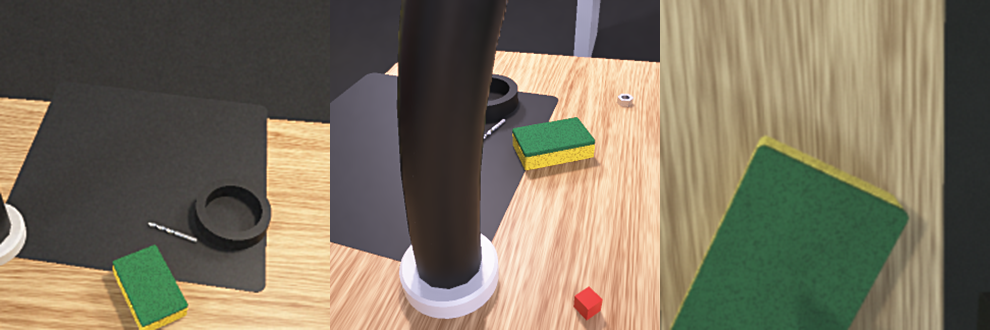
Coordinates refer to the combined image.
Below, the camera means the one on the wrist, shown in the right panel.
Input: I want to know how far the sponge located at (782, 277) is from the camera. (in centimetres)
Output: Somewhere near 19.3 cm.
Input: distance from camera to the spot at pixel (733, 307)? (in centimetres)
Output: Looks like 19.5 cm.
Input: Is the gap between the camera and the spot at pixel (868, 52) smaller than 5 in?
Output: no
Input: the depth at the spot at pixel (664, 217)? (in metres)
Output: It's 0.208 m away.
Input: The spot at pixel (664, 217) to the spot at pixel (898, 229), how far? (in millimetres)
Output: The distance is about 111 mm.
